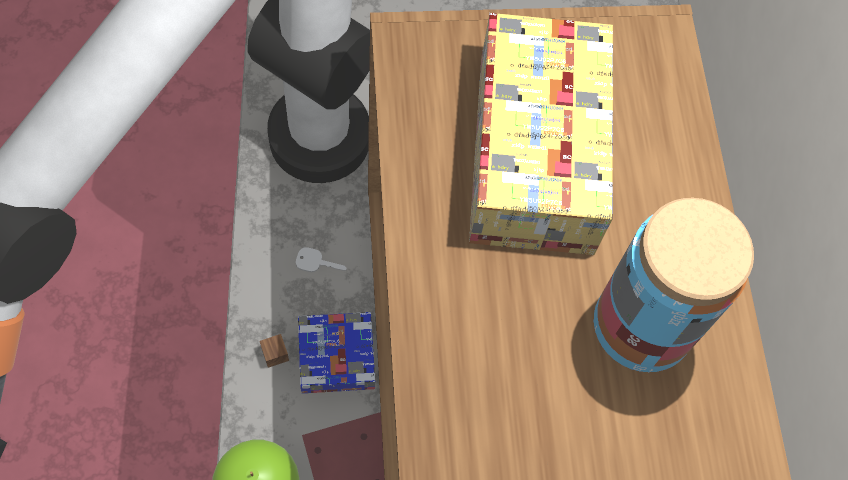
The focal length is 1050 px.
Distance of the jar near column 673, row 284 from the lens?
A: 63.7 centimetres
B: 137.9 centimetres
C: 298.6 centimetres
Answer: A: 63.7 centimetres
The point at column 295, row 149 or the point at column 281, row 39: which one is farther away from the camera?
A: the point at column 295, row 149
B: the point at column 281, row 39
Answer: A: the point at column 295, row 149
Please tell me the depth of the key near column 314, row 261 as seen from the camera.
A: 113.8 centimetres
B: 33.4 centimetres
C: 61.7 centimetres
Answer: A: 113.8 centimetres
What's the depth to the box near column 336, row 352?
A: 376.6 centimetres
B: 107.1 centimetres
C: 200.8 centimetres
Answer: B: 107.1 centimetres
